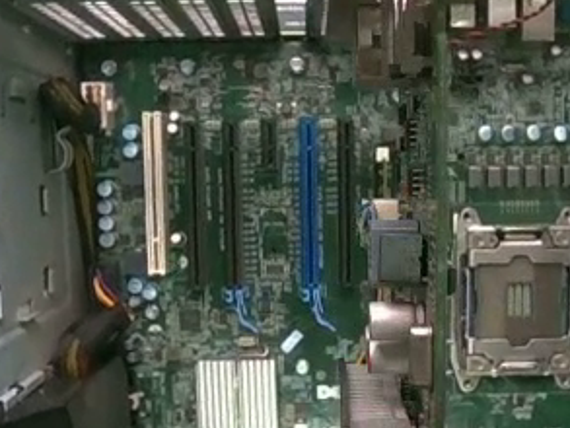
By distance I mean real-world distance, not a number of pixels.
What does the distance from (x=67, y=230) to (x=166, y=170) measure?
6.0 centimetres

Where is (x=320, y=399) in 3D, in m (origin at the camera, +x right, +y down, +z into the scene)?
(0.020, 0.104, 0.423)

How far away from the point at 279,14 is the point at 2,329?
0.183 m

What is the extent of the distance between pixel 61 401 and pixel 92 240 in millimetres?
120

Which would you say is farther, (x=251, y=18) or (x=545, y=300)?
(x=545, y=300)

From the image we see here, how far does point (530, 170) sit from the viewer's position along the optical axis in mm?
411

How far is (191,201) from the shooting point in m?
0.419

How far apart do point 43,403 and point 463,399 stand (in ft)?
0.749

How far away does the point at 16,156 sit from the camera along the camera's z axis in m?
0.334

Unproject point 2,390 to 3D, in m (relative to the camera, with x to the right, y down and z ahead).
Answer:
(-0.112, 0.070, 0.308)

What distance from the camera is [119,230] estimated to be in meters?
0.420

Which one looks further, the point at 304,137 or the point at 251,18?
the point at 304,137

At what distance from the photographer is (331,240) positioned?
418mm

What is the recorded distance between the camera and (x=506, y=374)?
41.9cm

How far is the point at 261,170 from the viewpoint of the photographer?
0.419m

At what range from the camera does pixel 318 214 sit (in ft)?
1.369

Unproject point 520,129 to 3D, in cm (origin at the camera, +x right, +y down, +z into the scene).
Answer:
(12.8, -4.6, 41.2)

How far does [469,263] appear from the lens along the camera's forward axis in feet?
1.360

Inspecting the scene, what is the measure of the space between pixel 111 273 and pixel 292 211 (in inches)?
4.06

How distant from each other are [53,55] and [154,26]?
0.168 feet
